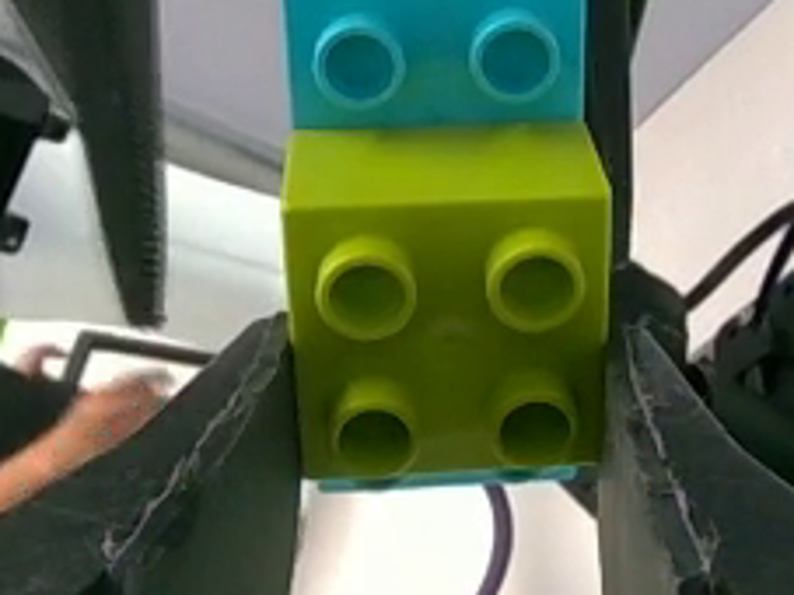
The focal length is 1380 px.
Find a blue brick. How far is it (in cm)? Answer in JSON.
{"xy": [417, 29], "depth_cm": 14.0}
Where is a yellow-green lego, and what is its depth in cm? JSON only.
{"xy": [442, 246], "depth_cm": 13.1}
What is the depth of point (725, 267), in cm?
68.0
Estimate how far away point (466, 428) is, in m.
0.139
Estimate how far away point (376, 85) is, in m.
0.141
